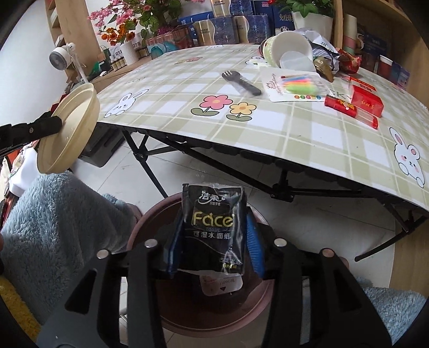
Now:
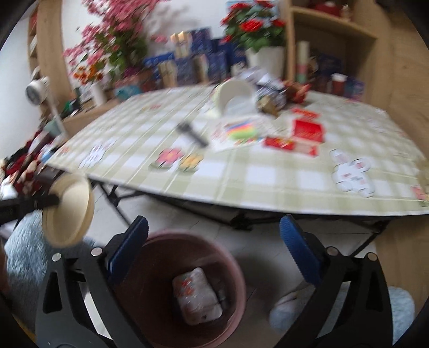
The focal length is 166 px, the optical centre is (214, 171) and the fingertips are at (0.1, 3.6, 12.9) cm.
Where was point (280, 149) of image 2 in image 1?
[343, 113]
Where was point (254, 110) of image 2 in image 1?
[310, 68]
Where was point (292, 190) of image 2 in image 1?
[360, 160]
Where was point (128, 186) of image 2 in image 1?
[163, 131]
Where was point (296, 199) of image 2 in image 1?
[365, 171]
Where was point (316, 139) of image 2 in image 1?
[375, 112]
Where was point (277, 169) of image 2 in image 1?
[343, 133]
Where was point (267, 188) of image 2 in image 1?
[335, 151]
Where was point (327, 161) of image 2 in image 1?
[388, 137]
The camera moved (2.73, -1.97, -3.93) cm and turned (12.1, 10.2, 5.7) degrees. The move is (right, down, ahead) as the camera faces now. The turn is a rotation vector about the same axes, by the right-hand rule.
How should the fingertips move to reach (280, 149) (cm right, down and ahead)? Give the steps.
Match in image 1: (343, 113)
Lens distortion: too large to triangulate
Estimated depth ≈ 23.4 cm
Right of the camera ≈ 9.9 cm
Down from the camera ≈ -3.3 cm
Offset = (right, down, depth) - fingertips = (9.9, -3.3, 23.4) - (0.1, 3.6, 12.9) = (9.8, -6.9, 10.5) cm
If I closed now, would that point be between the fingertips? no
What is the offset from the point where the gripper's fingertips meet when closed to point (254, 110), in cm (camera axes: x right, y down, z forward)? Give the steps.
Match in image 1: (310, 68)
Lens distortion: too large to triangulate
Estimated depth ≈ 29.4 cm
Right of the camera ≈ 7.5 cm
Down from the camera ≈ -11.6 cm
Offset = (right, down, depth) - fingertips = (7.5, -11.6, 29.4) - (0.1, 3.6, 12.9) = (7.4, -15.2, 16.5) cm
If I closed now, would that point be between the fingertips? no
